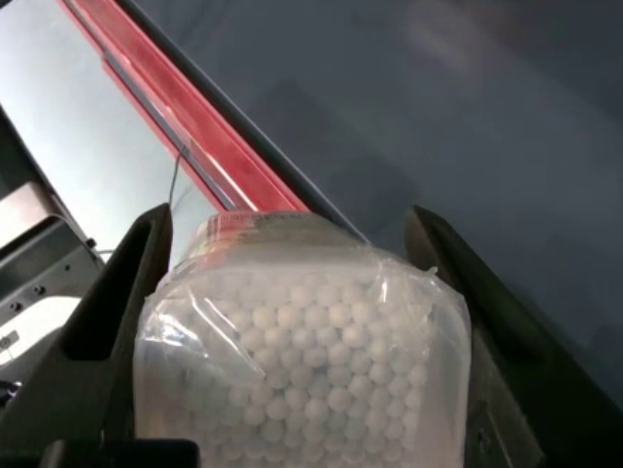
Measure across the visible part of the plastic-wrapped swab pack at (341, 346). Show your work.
Physical span ≈ 6.4 cm
Edges: (136, 346), (469, 346)
Apparent span = 469 − 136 = 333 px
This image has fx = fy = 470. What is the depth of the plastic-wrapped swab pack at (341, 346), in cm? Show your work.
Distance from the camera = focal length × physical span ÷ apparent span = 470 × 6.4 ÷ 333 = 9.0 cm
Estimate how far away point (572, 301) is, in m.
0.206
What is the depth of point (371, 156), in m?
0.255
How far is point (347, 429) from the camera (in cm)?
8.9
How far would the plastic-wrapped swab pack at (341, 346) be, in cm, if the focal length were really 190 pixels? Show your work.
Distance from the camera = focal length × physical span ÷ apparent span = 190 × 6.4 ÷ 333 = 3.7 cm
